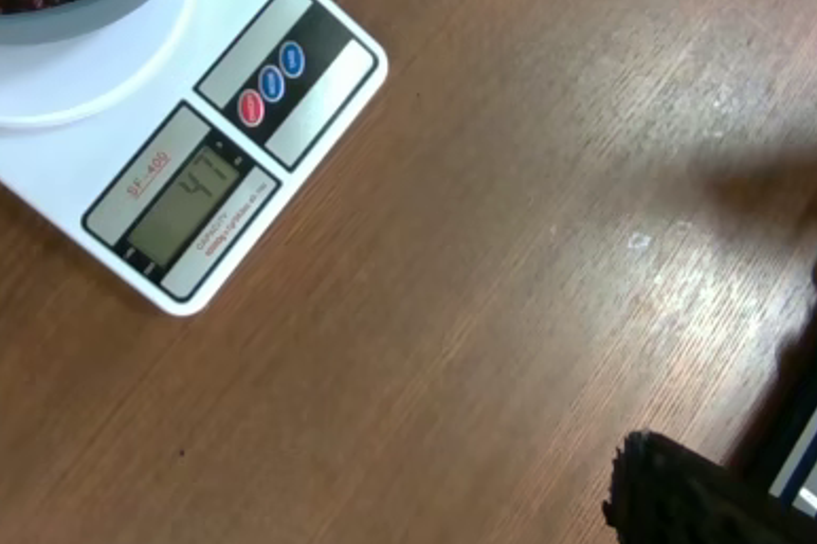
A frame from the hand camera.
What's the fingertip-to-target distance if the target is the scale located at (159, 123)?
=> 21.7 centimetres
